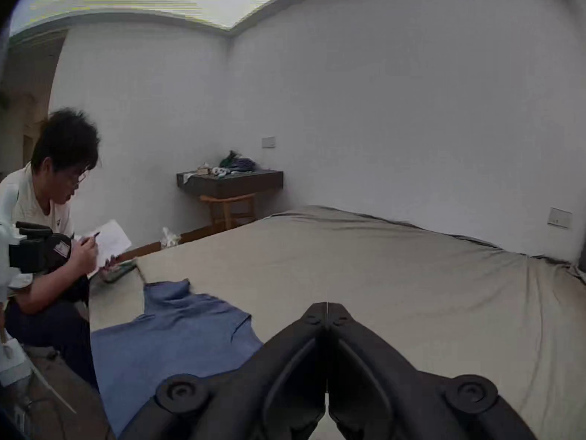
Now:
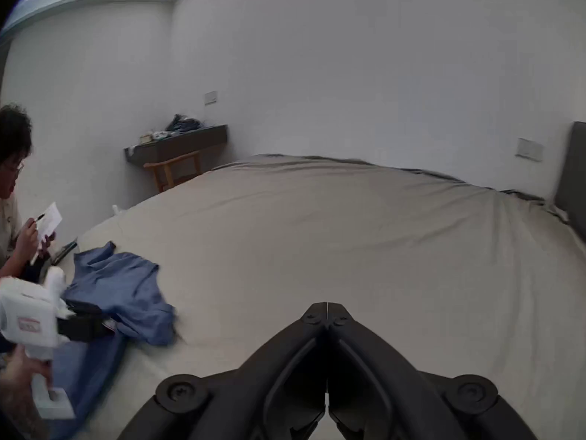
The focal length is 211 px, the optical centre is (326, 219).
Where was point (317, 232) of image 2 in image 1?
[390, 297]
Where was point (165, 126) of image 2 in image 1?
[220, 161]
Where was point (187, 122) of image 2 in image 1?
[244, 162]
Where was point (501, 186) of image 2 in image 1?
[533, 252]
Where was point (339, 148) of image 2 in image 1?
[391, 210]
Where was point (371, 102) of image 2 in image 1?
[424, 171]
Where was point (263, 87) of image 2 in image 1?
[323, 142]
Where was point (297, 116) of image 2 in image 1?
[354, 175]
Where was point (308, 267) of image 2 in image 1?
[389, 328]
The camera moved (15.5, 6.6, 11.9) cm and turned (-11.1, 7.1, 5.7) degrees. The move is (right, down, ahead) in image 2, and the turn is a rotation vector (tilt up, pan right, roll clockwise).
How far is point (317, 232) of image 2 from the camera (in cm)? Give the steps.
Match in image 1: (390, 297)
Lens distortion: too large to triangulate
Depth ≈ 53.0 cm
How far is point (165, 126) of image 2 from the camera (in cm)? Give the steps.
Match in image 1: (220, 161)
Lens distortion: too large to triangulate
Depth ≈ 163.5 cm
